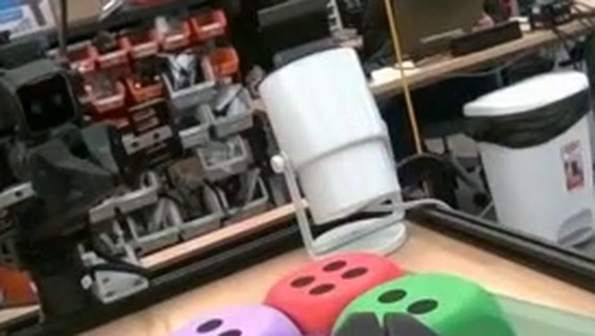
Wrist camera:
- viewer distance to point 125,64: 2.31 metres.
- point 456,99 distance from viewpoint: 2.72 metres.
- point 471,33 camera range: 2.60 metres.
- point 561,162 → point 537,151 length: 0.11 metres.
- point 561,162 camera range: 2.37 metres.
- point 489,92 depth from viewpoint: 2.69 metres.
